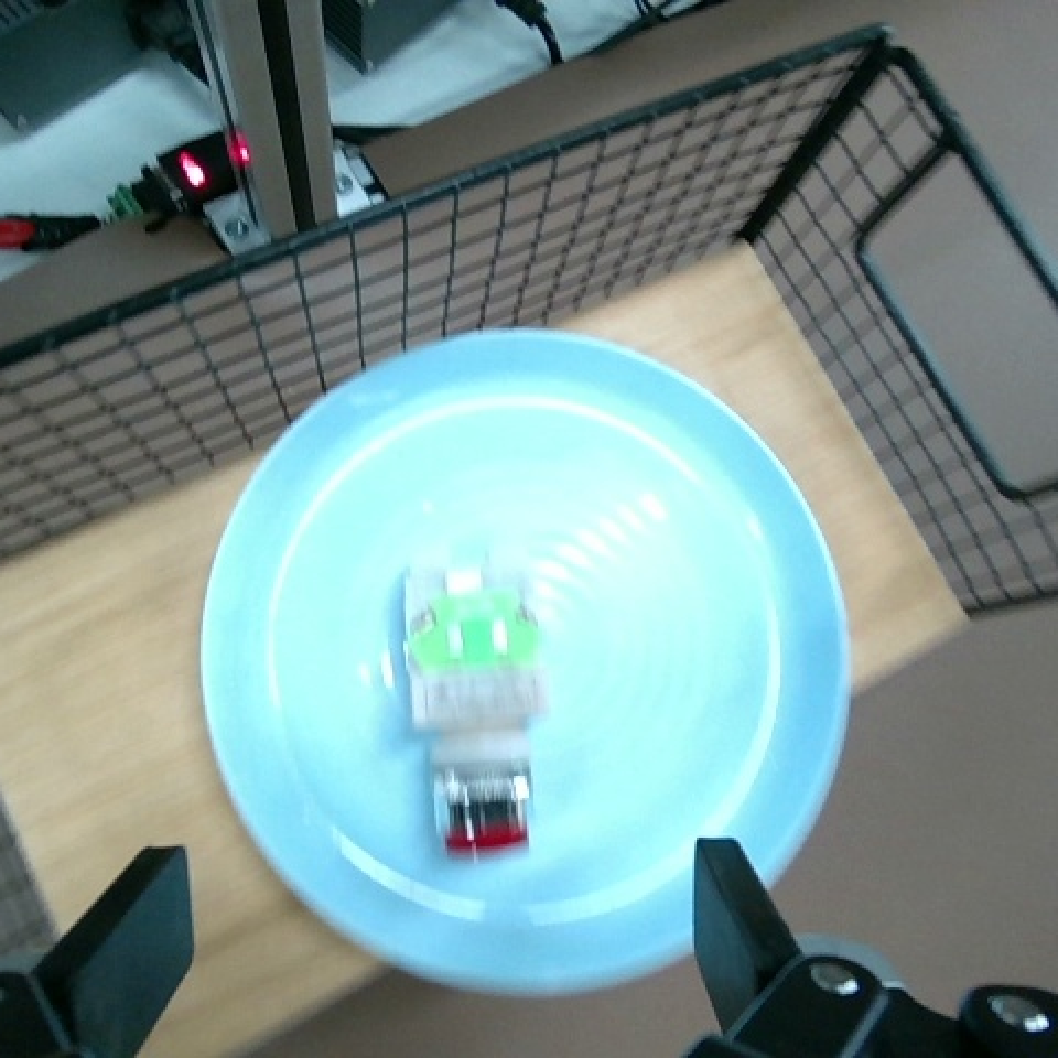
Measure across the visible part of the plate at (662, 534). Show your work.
Real size ≈ 18.9 cm
Edge pixels: (274, 865), (772, 454)
Size in pixels = √((772 - 274)² + (865 - 454)²) = 646 px
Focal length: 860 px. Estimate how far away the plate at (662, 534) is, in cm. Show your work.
Distance from the camera = focal length · real size / size in pixels = 860 · 18.9 / 646 = 25.2 cm
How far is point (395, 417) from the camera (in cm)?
26.0
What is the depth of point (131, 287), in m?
0.429
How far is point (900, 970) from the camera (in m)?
0.416
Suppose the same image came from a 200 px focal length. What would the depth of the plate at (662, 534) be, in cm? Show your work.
Distance from the camera = focal length · real size / size in pixels = 200 · 18.9 / 646 = 5.9 cm
